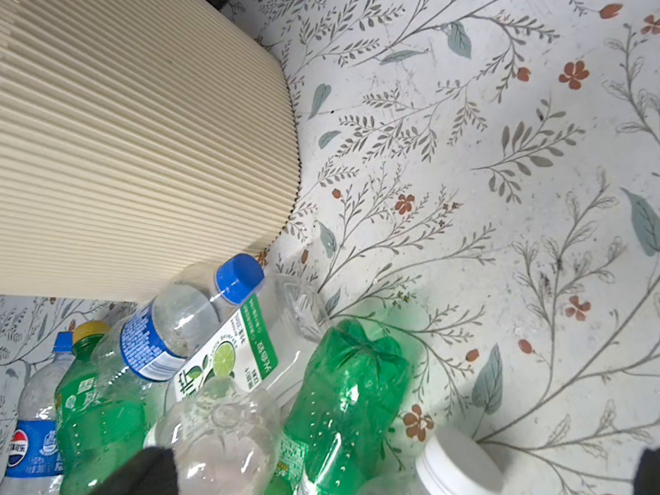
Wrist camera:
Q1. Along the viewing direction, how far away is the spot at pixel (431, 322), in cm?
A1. 28.2

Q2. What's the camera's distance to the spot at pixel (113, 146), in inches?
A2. 11.2

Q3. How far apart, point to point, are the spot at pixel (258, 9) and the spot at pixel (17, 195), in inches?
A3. 12.1

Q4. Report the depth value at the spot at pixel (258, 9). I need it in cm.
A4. 48.7

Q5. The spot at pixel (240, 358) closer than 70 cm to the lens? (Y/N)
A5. Y

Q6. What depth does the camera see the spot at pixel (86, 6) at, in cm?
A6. 27.4

